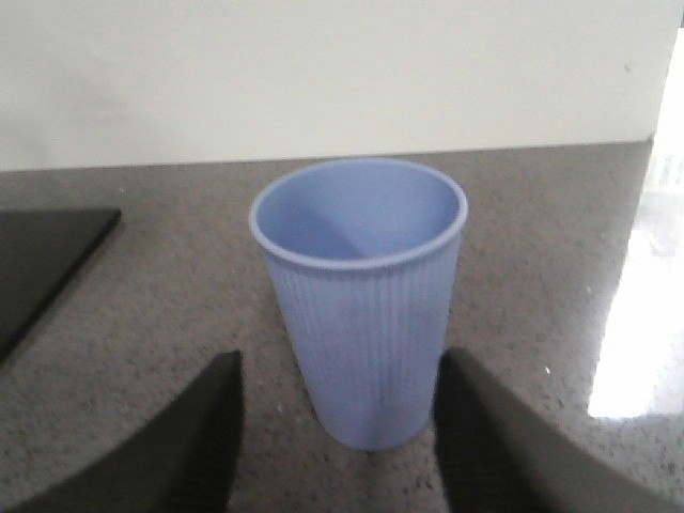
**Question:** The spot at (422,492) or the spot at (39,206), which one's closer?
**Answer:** the spot at (422,492)

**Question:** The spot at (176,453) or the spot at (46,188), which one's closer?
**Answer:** the spot at (176,453)

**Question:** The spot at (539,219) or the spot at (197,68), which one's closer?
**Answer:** the spot at (539,219)

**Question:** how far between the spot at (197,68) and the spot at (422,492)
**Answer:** 396 millimetres

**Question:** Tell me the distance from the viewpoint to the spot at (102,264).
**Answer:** 381 millimetres

